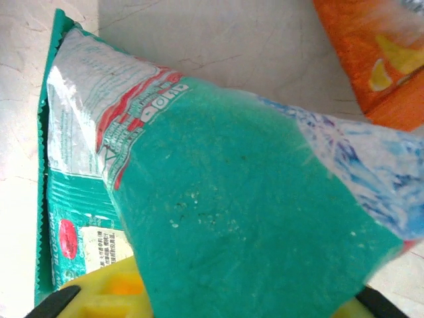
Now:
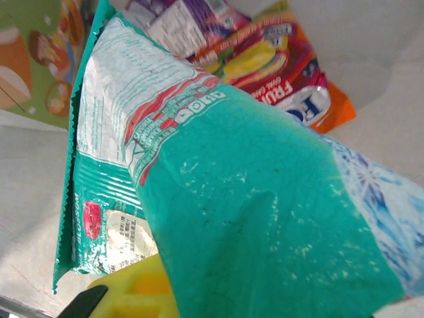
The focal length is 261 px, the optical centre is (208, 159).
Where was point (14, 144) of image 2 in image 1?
out of view
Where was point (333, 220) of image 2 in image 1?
moved
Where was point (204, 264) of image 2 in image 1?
moved
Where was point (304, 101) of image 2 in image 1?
out of view
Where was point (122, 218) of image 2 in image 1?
moved
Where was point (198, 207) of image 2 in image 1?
moved
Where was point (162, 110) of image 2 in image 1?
moved
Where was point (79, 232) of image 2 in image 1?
moved
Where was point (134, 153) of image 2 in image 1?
moved
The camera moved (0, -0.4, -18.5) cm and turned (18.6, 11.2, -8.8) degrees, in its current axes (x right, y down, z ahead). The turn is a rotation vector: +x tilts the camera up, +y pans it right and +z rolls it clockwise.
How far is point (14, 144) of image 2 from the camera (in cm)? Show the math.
In image 1: out of view, so can't triangulate
Estimated depth ≈ 34.0 cm
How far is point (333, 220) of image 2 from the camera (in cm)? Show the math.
In image 1: it moved, so can't triangulate
Estimated depth ≈ 5.4 cm
